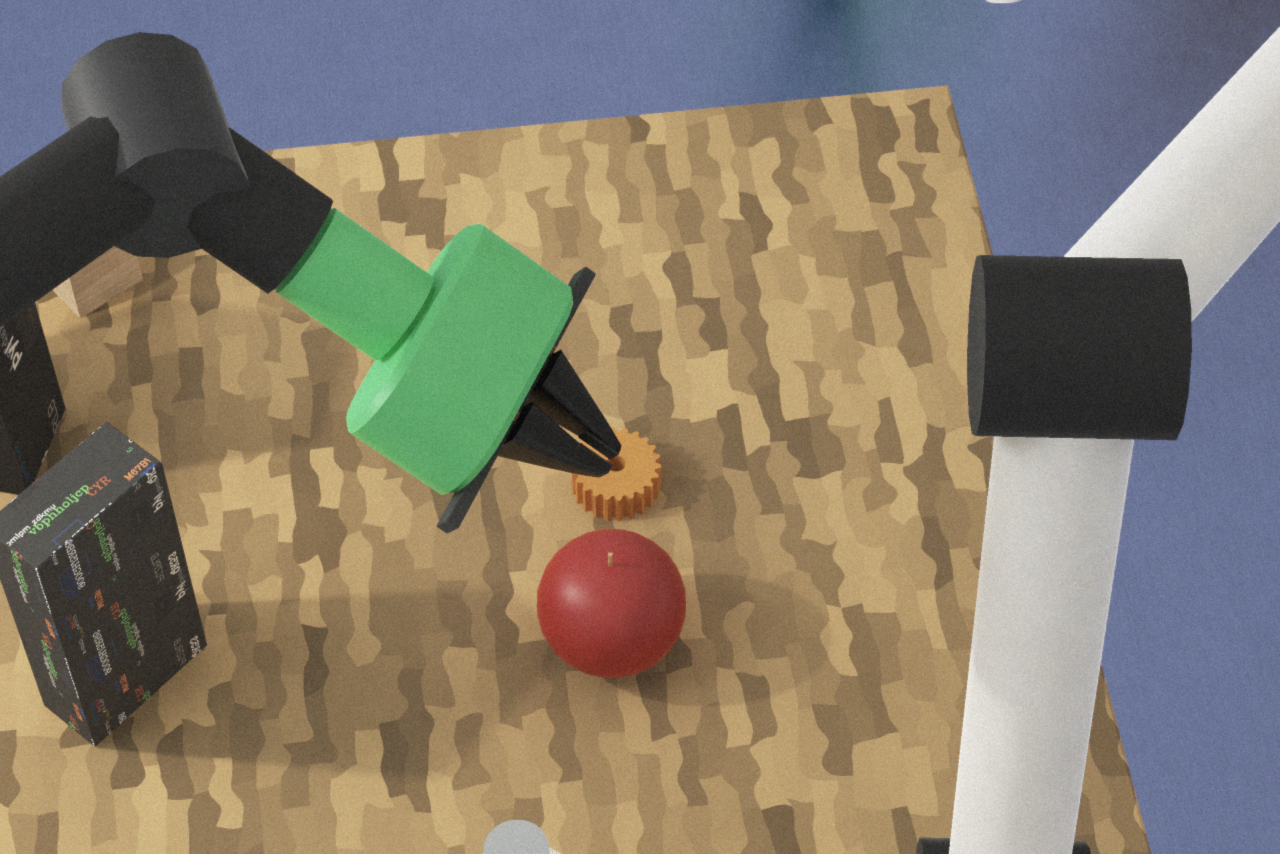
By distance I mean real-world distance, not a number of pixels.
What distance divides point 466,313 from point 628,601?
0.386 metres

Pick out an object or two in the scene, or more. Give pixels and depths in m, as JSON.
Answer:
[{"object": "gear", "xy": [623, 480], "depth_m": 1.565}]

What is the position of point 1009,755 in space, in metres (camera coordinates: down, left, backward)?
(0.142, -0.160, -1.185)

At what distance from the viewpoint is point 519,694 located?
1505mm

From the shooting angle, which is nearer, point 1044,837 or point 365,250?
point 365,250

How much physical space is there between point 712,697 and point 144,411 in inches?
15.27

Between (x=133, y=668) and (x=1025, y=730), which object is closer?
(x=1025, y=730)

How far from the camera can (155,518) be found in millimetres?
1409

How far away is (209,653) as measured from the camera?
1.522 metres

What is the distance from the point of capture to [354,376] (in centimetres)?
163.7

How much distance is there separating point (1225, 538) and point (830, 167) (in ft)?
3.018

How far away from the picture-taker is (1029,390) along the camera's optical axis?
1046 mm

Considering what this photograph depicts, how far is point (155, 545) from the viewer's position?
142.3 cm

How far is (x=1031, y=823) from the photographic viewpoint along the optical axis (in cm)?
120.9

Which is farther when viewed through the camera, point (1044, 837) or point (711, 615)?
point (711, 615)

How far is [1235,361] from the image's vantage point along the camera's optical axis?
263.4 centimetres

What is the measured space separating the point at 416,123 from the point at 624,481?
4.352 feet

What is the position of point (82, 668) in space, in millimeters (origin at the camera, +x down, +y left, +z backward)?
(126, 291, -1431)
